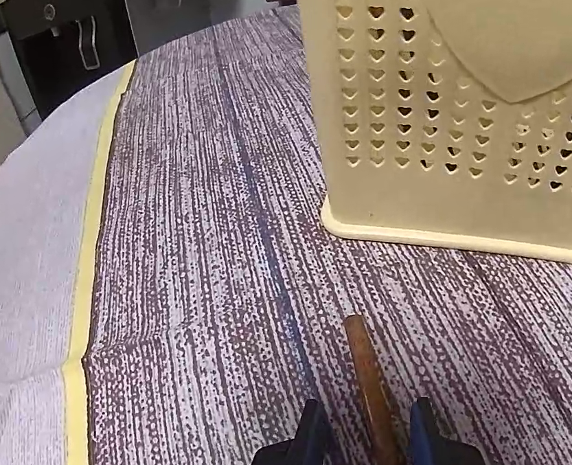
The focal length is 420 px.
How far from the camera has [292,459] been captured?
0.281ft

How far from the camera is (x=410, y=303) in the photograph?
0.148m

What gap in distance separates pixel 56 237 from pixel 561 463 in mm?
256

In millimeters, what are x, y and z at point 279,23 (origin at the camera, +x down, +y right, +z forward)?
(-230, -17, 425)

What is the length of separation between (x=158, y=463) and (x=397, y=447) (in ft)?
0.257

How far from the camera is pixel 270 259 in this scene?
174mm

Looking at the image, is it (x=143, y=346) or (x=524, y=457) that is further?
(x=143, y=346)

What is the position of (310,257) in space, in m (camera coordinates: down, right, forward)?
(0.010, 0.010, 0.172)

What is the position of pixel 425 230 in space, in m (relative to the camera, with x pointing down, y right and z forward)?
(-0.002, 0.056, 0.165)

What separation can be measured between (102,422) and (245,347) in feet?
0.203

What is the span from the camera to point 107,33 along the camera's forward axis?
62.3 cm

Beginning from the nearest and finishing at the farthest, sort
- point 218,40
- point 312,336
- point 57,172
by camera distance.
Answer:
point 312,336, point 57,172, point 218,40

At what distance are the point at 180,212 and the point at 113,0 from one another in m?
0.584

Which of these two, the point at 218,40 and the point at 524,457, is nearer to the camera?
the point at 524,457

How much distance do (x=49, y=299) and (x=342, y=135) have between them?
154 millimetres

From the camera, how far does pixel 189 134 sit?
0.265m

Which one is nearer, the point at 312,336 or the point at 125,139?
the point at 312,336

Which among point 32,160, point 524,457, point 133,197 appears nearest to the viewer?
point 524,457

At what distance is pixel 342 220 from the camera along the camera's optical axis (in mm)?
175

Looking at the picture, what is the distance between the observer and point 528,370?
0.391 feet

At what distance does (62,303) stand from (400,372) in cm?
15.3

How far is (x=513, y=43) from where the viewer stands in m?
0.099

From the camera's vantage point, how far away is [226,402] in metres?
0.132
